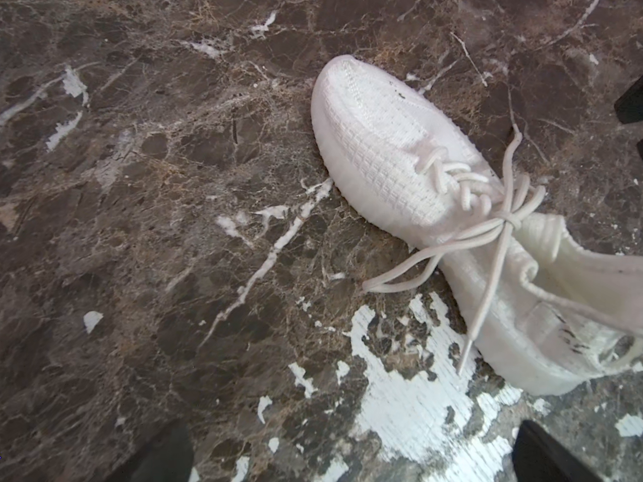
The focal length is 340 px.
1. How far is the spot at pixel x=65, y=152 located from the spot at pixel x=168, y=394? [cm]
14.8 centimeters
2. How far is the spot at pixel x=593, y=436 located from the spot at pixel x=3, y=8? [cm]
46.5 centimeters
3. How far is the spot at pixel x=108, y=11 located from the spot at pixel x=134, y=105? [cm]
7.3 centimeters
